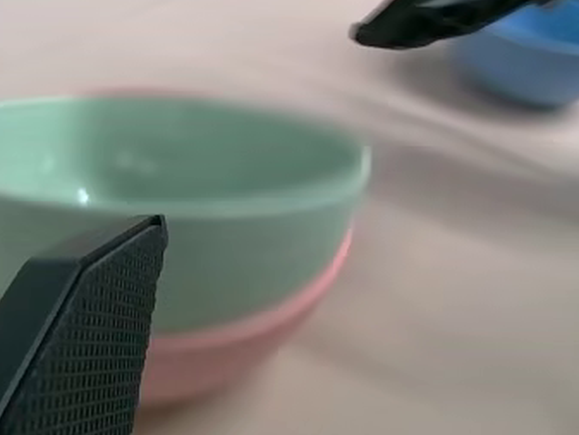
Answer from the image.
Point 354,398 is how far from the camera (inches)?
Roughly 9.4in.
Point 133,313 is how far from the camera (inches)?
Roughly 3.6in.
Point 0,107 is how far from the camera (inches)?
Roughly 9.3in.
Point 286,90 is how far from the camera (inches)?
Roughly 16.9in.
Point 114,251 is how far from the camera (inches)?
Roughly 3.3in.
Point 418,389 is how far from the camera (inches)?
Roughly 9.7in.
